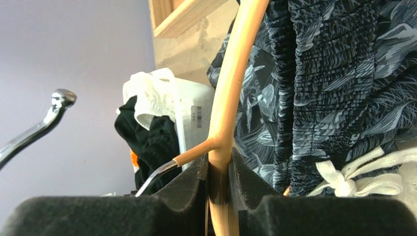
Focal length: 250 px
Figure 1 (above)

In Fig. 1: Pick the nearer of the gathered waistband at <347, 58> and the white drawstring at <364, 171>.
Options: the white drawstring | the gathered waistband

the gathered waistband

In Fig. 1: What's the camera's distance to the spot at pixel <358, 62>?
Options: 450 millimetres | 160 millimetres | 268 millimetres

160 millimetres

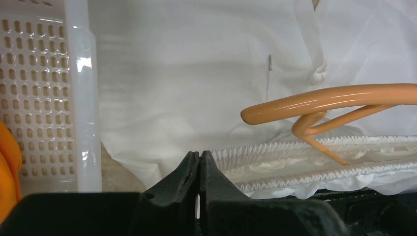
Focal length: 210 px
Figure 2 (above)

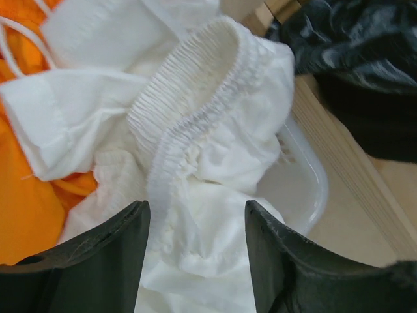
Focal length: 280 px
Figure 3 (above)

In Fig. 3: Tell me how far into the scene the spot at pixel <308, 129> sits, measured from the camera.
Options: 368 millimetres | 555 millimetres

368 millimetres

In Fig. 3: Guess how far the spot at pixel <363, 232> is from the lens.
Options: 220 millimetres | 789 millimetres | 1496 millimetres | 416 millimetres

416 millimetres

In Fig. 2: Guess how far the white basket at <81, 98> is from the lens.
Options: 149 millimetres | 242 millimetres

149 millimetres

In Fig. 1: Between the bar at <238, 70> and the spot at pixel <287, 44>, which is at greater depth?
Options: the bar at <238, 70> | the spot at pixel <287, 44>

the spot at pixel <287, 44>

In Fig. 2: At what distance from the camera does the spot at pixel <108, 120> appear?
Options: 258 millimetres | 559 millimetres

258 millimetres

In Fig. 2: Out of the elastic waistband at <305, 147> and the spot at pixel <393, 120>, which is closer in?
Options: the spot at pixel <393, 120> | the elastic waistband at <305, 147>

the elastic waistband at <305, 147>

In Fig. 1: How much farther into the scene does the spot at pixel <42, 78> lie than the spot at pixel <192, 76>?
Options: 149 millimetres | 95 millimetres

95 millimetres

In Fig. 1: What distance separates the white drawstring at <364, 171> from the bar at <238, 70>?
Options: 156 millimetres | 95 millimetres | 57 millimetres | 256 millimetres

156 millimetres

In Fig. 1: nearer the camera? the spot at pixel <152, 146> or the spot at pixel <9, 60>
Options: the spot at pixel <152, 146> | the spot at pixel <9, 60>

the spot at pixel <152, 146>

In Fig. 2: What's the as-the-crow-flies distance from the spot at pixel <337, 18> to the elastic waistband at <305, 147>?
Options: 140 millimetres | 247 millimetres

247 millimetres

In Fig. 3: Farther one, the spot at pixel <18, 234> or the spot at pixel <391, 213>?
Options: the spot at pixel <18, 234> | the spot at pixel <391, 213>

the spot at pixel <391, 213>

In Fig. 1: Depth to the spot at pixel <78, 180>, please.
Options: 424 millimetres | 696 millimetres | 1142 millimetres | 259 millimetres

696 millimetres

